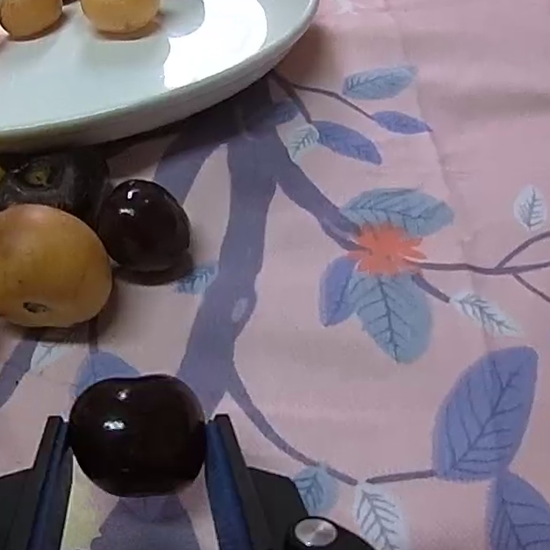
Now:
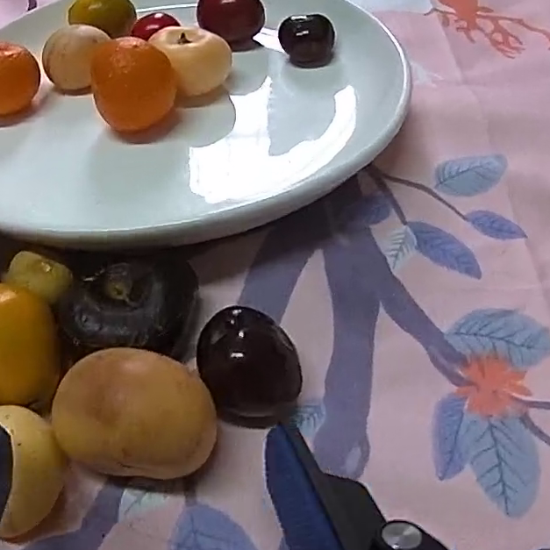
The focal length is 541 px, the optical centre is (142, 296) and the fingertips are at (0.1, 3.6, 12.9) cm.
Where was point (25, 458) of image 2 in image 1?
out of view
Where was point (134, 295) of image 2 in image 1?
[50, 179]
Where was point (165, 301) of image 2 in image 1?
[75, 182]
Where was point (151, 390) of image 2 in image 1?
[42, 228]
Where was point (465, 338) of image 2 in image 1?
[360, 211]
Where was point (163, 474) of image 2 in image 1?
[65, 317]
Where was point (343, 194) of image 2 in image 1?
[251, 99]
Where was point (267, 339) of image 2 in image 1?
[161, 205]
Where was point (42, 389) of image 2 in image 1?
out of view
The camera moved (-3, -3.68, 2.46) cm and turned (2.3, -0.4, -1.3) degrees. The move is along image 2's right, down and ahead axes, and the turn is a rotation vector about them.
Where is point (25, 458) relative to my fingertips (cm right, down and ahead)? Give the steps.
Match in image 1: out of view, so can't triangulate
Depth ≈ 13.9 cm
Right of the camera ≈ -3.1 cm
Down from the camera ≈ 4.4 cm
From the fingertips = (right, down, depth) − fingertips = (-3.1, 4.4, 13.9) − (0.1, 3.6, 12.9) = (-3.2, 0.8, 1.0) cm
Would closing now pinch that exact spot? maybe
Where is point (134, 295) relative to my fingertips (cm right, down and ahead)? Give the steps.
Match in image 1: (50, 179)
Lens distortion: small
Corrected for the turn = (50, 179) rotated by (-2.3, 0.4, 1.3) degrees = (57, 200)
Parallax in y = 200 − 295 = -95 px
Pixels from centre = 200 − 296 = -96 px
Depth = (focal length × move down − pixels from centre × move ahead) / parallax = (541 × (-3.68) − (-96) × 2.46) / (-95) = (-1990.88 − (-236.16)) / (-95) = -1754.72 / (-95) = 18.5 cm
Right of the camera = (x − centre x) × depth / focal length = (134 − 142) × 18.5 / 541 = -0.3 cm
Down from the camera = (y − centre y) × depth / focal length = (295 − 296) × 18.5 / 541 = 0.0 cm
From the fingertips = (right, down, depth) − fingertips = (-0.3, 0.0, 18.5) − (0.1, 3.6, 12.9) = (-0.4, -3.6, 5.6) cm
Would closing now pinch that exact spot? no
